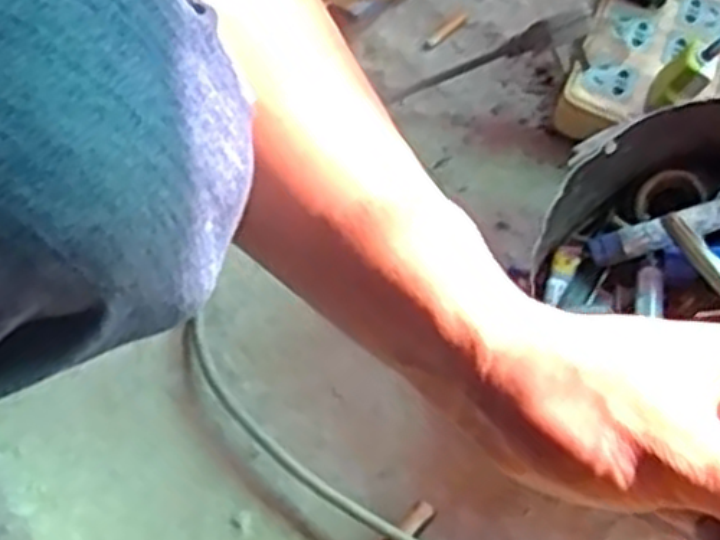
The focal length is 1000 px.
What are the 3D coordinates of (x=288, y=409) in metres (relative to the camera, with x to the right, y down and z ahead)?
(-0.041, 0.082, 0.588)

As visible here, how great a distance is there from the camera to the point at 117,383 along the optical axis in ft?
2.023

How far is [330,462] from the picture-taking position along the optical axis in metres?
0.562

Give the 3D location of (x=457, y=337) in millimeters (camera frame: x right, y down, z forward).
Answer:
(31, 21, 315)

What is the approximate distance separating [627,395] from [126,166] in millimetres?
150

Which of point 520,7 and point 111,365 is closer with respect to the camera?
point 111,365

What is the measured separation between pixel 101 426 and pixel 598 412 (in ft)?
1.264

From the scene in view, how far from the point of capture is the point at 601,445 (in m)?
0.282

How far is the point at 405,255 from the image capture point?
1.090 ft

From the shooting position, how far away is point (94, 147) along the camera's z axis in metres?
0.260

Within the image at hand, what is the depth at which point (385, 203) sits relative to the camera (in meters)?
0.342

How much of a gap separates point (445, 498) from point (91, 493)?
0.198 meters

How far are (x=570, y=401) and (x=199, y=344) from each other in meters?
0.364

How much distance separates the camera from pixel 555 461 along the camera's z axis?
289 millimetres

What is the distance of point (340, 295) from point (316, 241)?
21mm

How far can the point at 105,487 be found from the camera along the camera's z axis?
578 millimetres

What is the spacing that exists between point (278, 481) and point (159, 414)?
0.089m

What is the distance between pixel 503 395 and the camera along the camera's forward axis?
0.985 feet

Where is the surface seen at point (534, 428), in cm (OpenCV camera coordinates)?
(5.2, 4.7, 29.2)
